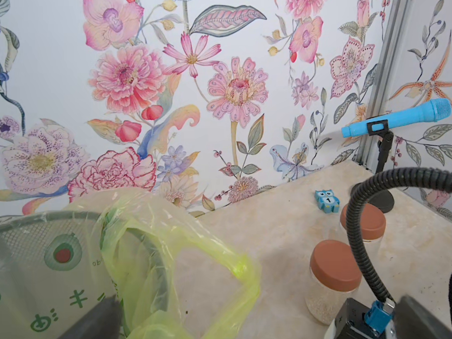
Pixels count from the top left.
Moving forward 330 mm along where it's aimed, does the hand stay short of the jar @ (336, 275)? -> No.
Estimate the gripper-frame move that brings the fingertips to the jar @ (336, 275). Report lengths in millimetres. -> Right by 117 mm / down by 256 mm / forward by 241 mm.
